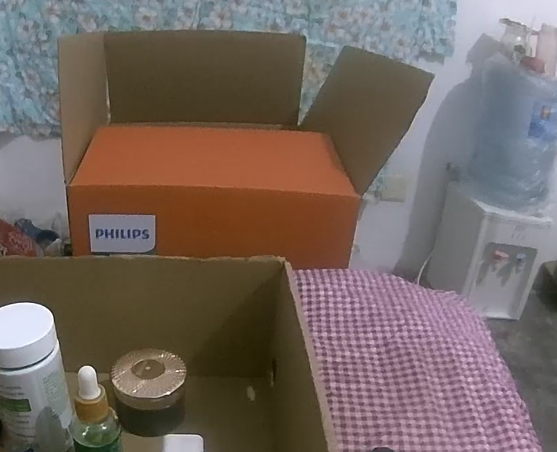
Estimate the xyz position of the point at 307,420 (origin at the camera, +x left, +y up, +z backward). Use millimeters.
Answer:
(-17, -101, -252)

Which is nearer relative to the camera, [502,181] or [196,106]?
[196,106]

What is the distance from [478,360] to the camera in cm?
45.9

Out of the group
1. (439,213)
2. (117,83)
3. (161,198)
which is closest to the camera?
(161,198)

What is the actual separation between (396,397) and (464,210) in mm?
1105

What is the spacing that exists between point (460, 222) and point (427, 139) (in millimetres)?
263

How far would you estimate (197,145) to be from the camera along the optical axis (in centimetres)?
78.9

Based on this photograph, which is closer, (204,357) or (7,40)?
(204,357)

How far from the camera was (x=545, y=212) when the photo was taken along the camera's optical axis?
4.423 feet

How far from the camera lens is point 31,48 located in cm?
122.3

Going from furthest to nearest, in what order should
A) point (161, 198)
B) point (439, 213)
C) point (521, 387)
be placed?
point (439, 213) → point (521, 387) → point (161, 198)

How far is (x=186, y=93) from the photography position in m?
1.004

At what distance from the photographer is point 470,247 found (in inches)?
54.34

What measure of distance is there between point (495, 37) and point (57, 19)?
122.2cm

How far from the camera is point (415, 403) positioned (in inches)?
15.75

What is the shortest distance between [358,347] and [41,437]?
0.964ft

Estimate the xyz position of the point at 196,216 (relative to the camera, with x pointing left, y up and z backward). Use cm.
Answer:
(11.2, 1.3, -69.4)

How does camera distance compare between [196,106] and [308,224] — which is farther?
[196,106]

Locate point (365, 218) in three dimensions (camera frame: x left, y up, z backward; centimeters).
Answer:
(-26.6, 2.9, -153.7)

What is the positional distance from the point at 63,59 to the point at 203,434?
51.2cm

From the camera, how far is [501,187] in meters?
1.330

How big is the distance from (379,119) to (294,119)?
34.2 cm

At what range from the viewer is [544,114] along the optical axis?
3.927 feet
